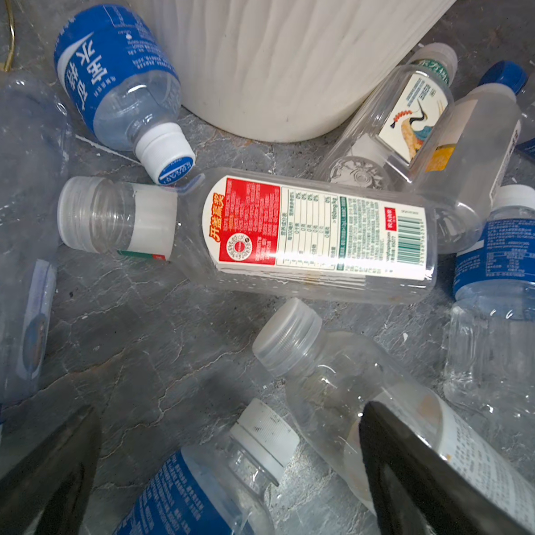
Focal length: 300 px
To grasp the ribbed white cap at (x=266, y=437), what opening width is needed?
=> 0.8in
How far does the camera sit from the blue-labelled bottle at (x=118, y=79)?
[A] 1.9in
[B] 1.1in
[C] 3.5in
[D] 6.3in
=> D
